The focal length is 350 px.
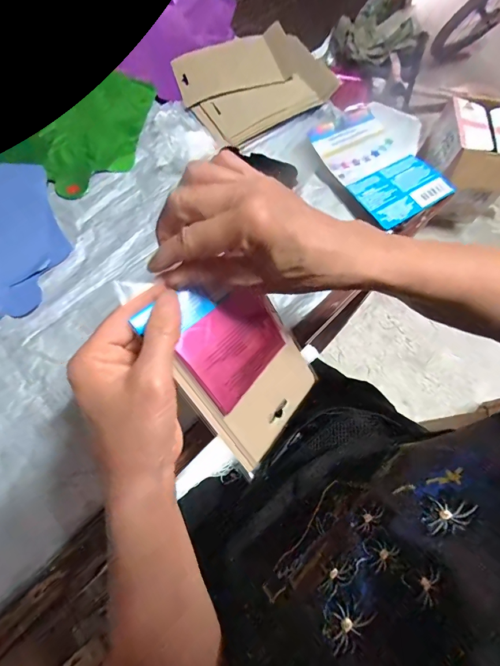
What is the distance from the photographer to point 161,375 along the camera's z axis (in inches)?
8.77

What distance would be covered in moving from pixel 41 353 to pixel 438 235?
1.317 m

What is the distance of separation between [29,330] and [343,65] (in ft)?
5.786

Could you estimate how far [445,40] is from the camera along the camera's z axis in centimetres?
173.1

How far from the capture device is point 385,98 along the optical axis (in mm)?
1445

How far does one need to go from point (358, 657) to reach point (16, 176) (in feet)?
2.035

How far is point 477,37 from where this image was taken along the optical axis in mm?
1598

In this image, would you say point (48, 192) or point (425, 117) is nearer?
point (48, 192)

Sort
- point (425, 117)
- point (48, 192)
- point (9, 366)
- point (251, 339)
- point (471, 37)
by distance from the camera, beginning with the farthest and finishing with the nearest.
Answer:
point (471, 37), point (425, 117), point (48, 192), point (9, 366), point (251, 339)

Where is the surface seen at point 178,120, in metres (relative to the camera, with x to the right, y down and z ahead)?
(-0.100, -0.300, 0.499)

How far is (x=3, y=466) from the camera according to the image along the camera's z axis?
1.154ft

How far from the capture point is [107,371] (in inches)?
9.06

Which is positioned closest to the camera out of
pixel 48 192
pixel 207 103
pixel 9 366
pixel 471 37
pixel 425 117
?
pixel 9 366

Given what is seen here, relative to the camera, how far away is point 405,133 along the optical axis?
1345mm

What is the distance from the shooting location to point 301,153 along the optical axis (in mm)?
481

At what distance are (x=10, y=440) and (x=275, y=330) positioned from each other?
29.3 centimetres

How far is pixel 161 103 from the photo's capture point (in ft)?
1.702

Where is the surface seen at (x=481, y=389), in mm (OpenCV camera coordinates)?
(774, 190, 1181)

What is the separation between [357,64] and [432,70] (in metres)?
0.712

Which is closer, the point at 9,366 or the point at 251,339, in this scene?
the point at 251,339

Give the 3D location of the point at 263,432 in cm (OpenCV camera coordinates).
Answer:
(1.1, 8.4, 29.9)

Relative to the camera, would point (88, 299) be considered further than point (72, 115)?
No

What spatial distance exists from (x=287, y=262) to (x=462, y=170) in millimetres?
1264
